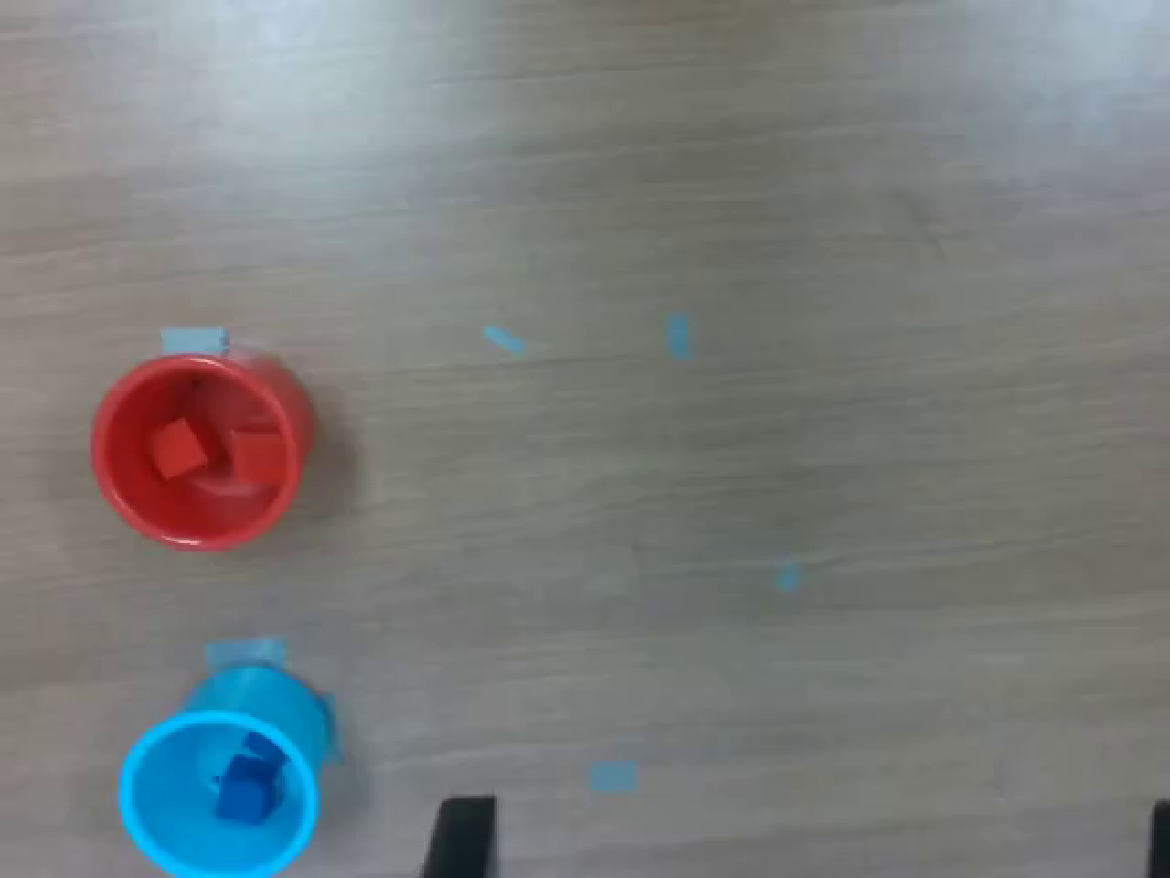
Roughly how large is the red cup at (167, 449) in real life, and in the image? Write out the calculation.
Actual size ≈ 9.7 cm
Edges: (92, 449), (308, 449)
Size in pixels = 308 - 92 = 216 px
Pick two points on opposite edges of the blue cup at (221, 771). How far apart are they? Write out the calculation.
Actual size ≈ 9.7 cm
Edges: (121, 771), (317, 771)
Size in pixels = 317 - 121 = 196 px
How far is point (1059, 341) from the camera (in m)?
0.60
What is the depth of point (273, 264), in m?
0.58
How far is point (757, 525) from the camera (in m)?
0.62
